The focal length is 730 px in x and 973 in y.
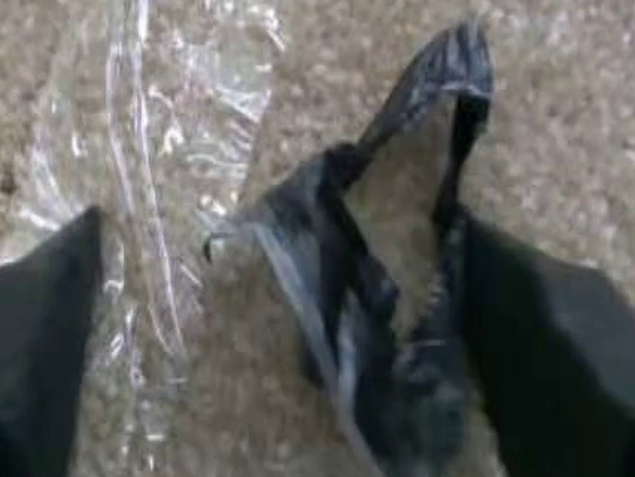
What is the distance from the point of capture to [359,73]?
142 mm

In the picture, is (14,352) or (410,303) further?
(410,303)

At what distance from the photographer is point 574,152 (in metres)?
0.14

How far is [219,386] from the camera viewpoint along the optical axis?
4.95 inches

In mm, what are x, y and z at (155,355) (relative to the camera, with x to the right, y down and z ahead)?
(-29, 15, 126)

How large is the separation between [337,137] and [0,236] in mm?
63

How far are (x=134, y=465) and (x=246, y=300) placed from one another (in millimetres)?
29

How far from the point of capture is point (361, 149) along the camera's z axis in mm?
137

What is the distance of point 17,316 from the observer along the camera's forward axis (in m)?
0.09

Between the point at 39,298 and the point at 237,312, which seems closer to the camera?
the point at 39,298

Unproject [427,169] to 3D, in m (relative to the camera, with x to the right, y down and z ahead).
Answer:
(0.020, -0.010, 0.140)

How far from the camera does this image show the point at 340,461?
0.12 metres

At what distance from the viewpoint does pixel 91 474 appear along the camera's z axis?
12.0 cm

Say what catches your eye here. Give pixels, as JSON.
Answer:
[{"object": "crumpled black plastic scrap", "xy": [377, 328]}]

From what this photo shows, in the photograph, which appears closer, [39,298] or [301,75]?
[39,298]

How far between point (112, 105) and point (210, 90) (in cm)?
1.9

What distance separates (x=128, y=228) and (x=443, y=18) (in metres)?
0.07

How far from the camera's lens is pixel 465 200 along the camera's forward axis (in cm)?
13.5
